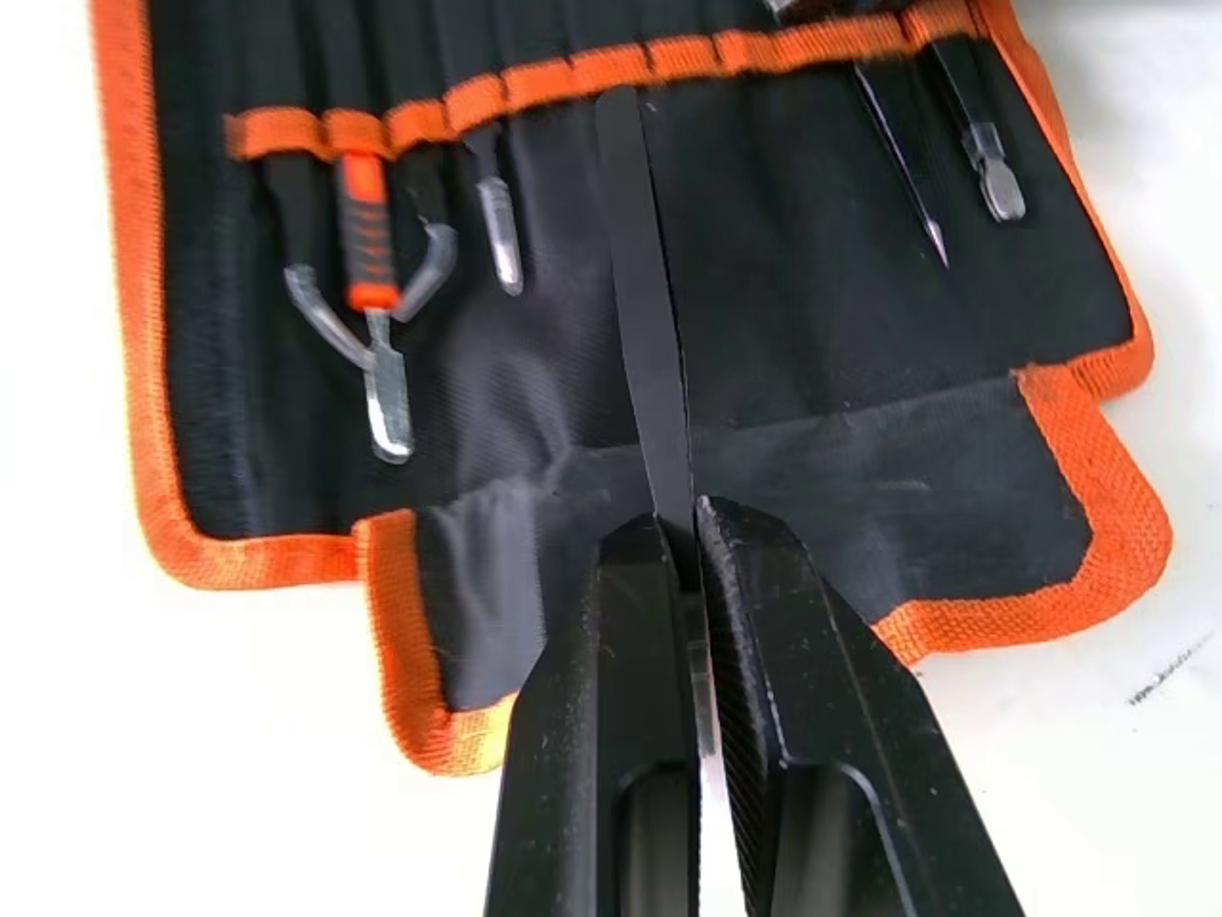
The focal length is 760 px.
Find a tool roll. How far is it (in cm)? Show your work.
Pixel: (379, 400)
Endpoints: (130, 400), (1140, 311)
Size in the image = √((1140 − 130)² + (400 − 311)²) = 1014 px
Physical size ≈ 19.8 cm
Depth = focal length × physical size / size in the image = 760 × 19.8 / 1014 = 14.8 cm
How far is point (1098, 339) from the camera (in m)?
0.15
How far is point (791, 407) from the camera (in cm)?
14.9
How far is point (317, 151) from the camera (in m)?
0.17
